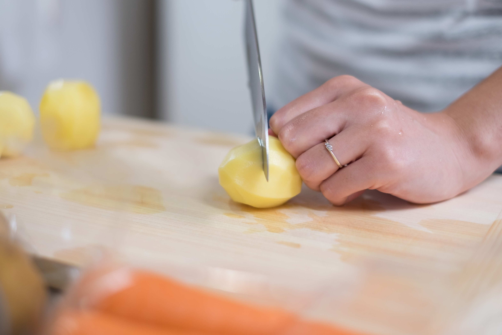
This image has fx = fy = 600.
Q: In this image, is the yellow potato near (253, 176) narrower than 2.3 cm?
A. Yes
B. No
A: B. No
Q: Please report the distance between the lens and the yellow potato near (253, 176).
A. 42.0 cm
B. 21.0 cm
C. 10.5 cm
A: A. 42.0 cm
